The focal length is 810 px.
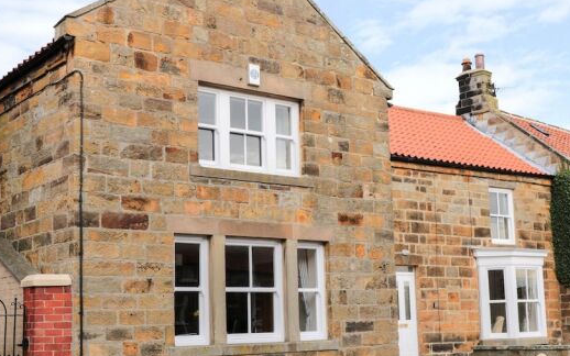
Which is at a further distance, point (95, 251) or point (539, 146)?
point (539, 146)

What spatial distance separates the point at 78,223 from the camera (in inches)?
440

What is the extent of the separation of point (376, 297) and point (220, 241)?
332 centimetres

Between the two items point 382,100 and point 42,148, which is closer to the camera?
point 42,148

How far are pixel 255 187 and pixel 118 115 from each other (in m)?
2.51

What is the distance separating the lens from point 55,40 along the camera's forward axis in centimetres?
1170

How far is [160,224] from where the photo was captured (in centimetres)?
1196

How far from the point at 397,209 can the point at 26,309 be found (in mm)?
10446

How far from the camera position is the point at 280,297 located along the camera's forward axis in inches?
519

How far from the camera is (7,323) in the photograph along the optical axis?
39.3 feet

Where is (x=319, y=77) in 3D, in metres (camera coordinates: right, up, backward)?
(0.60, 1.75, -14.15)

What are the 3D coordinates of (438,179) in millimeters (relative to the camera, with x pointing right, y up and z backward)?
(3881, -41, -20501)

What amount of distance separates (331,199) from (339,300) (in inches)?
67.7

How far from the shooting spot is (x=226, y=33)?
1311cm

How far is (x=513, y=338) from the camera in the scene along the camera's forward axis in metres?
20.8

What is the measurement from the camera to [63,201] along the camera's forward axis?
11480 millimetres

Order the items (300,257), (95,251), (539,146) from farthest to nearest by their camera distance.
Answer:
1. (539,146)
2. (300,257)
3. (95,251)

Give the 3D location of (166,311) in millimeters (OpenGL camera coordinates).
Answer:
(-1713, -1937, -11797)

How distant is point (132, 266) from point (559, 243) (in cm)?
1509

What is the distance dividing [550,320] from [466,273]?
11.6ft

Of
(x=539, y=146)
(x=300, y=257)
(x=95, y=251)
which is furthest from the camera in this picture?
(x=539, y=146)

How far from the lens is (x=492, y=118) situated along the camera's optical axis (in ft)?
84.4
